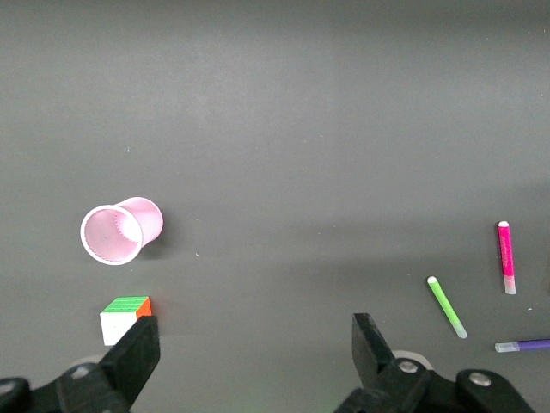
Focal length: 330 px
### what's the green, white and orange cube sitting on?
a plain grey surface

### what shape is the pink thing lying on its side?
it's a tapered cylinder with a round open end.

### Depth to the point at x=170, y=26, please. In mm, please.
510

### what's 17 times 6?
102

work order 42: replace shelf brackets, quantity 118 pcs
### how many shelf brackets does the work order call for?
118 pcs

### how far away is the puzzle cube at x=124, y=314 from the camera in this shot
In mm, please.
550

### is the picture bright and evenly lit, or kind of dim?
it's kind of dim, with soft shadows and a darker area toward the top.

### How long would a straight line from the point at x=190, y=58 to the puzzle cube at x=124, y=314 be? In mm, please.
428

